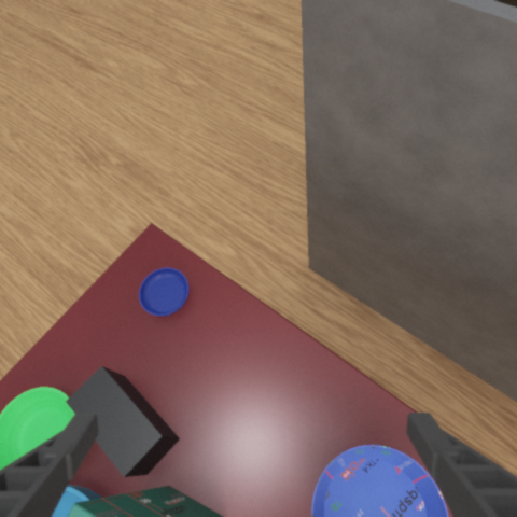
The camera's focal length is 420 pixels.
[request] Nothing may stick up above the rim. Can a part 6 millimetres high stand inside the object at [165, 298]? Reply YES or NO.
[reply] YES.
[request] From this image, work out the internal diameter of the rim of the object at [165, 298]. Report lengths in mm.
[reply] 53
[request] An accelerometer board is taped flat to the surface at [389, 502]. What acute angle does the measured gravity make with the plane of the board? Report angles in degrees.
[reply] 90
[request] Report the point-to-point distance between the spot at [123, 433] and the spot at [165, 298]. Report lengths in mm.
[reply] 151
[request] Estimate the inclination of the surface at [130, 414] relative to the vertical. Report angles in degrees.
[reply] 90
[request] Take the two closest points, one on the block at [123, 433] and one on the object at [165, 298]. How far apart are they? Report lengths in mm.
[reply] 68
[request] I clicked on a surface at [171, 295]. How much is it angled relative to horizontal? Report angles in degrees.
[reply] 0
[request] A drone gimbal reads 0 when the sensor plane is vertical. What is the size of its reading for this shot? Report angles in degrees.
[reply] 64
